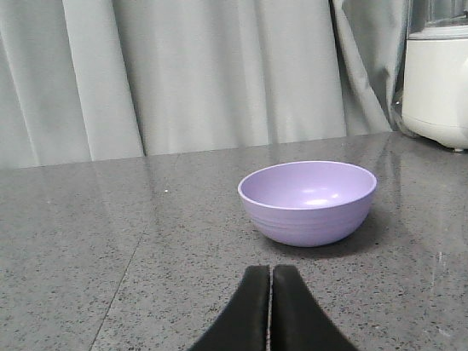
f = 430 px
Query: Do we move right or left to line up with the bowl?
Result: Right.
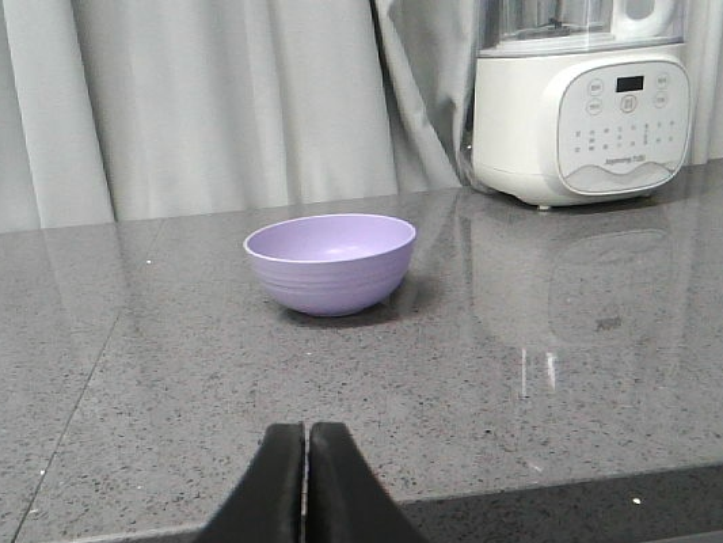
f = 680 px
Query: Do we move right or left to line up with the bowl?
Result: Right.
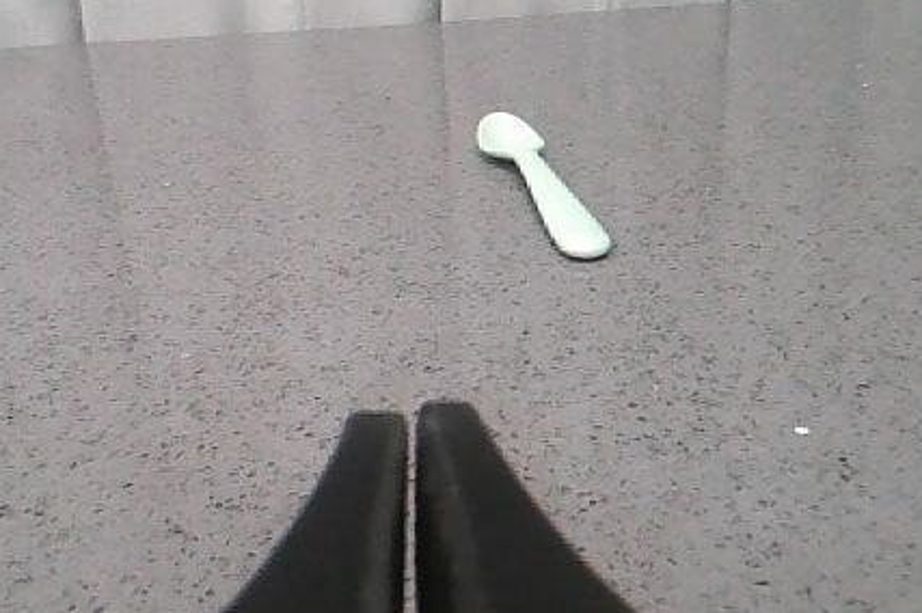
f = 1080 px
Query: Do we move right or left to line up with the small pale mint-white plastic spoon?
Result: Right.
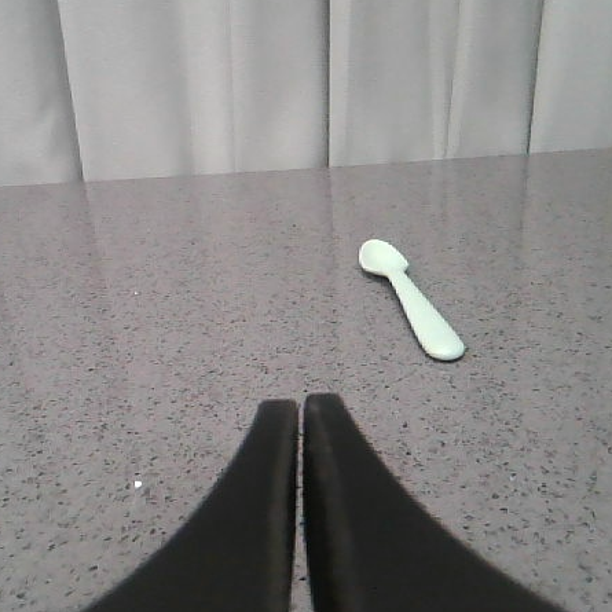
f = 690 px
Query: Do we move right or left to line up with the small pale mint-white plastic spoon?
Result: Right.
